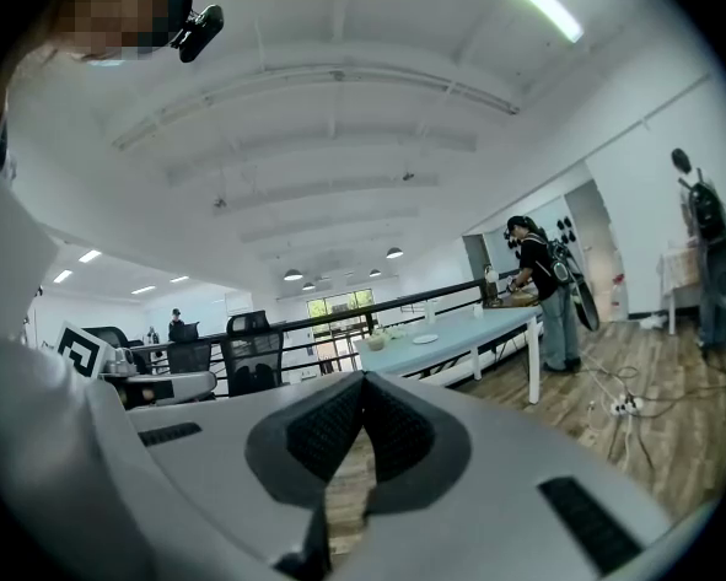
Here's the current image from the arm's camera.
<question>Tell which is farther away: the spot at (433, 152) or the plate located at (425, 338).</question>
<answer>The spot at (433, 152).</answer>
